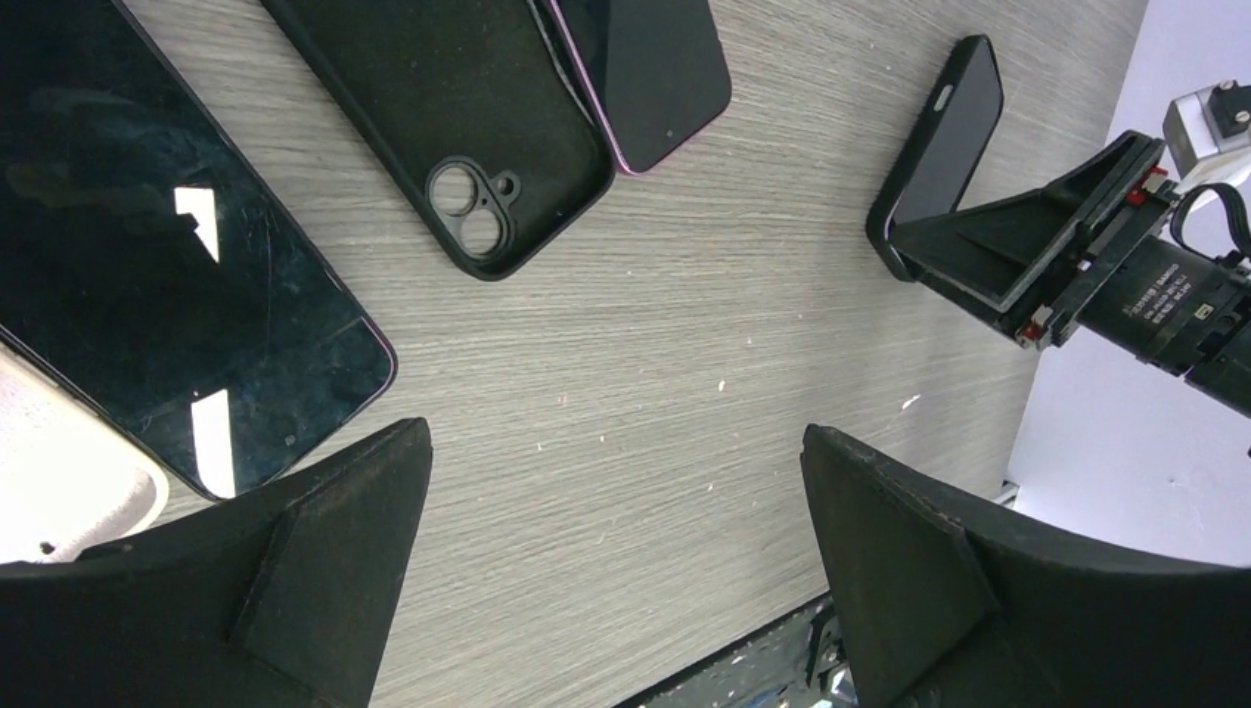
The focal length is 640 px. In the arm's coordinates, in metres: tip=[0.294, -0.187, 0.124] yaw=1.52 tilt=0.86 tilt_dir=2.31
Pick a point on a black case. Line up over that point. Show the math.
Black case: at (449, 87)
Going straight down, the gripper lands at: (421, 336)
Error right in the image ≈ 0.013 m
Error up in the image ≈ 0.084 m
Image right, in the arm's axes = (cos(yaw), sin(yaw)) = (cos(1.52), sin(1.52)) = (0.051, 0.999)
Image up, in the arm's axes = (-sin(yaw), cos(yaw)) = (-0.999, 0.051)
Move = error right × image right + error up × image up = 0.013 × (0.051, 0.999) + 0.084 × (-0.999, 0.051) = (-0.083, 0.017) m
Target = tip + move = (0.294, -0.187) + (-0.083, 0.017) = (0.211, -0.170) m
Distance to move = √((-0.083)² + 0.017²) = 0.085 m
Lined up before moving (within 0.02 m)? 0.085 ≥ 0.02, so no
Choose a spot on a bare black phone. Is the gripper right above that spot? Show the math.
Bare black phone: at (931, 173)
Going straight down, the gripper lands at: (421, 336)
Error right in the image ≈ 0.335 m
Error up in the image ≈ 0.054 m
Image right, in the arm's axes = (cos(yaw), sin(yaw)) = (cos(1.52), sin(1.52)) = (0.051, 0.999)
Image up, in the arm's axes = (-sin(yaw), cos(yaw)) = (-0.999, 0.051)
Move = error right × image right + error up × image up = 0.335 × (0.051, 0.999) + 0.054 × (-0.999, 0.051) = (-0.037, 0.337) m
Target = tip + move = (0.294, -0.187) + (-0.037, 0.337) = (0.257, 0.150) m
Distance to move = √((-0.037)² + 0.337²) = 0.339 m
Lined up (within 0.02 m)? 0.339 ≥ 0.02, so no
